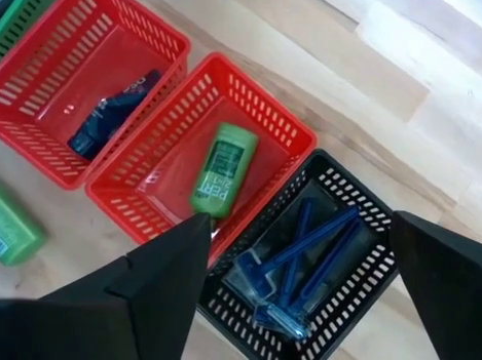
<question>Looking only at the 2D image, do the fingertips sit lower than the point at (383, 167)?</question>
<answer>Yes.</answer>
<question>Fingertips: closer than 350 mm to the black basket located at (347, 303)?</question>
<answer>Yes.</answer>
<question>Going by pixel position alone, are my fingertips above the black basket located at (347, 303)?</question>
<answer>Yes.</answer>
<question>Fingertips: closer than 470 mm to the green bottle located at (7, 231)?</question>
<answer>Yes.</answer>
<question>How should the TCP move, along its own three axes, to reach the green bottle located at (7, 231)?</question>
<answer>Left by 238 mm, then down by 88 mm, then forward by 150 mm.</answer>
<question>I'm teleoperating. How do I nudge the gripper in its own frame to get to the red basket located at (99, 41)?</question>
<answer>Left by 182 mm, then up by 63 mm, then forward by 249 mm.</answer>
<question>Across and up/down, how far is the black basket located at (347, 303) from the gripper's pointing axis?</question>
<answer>Right by 47 mm, then down by 138 mm.</answer>
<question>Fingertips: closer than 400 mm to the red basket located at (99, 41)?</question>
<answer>Yes.</answer>
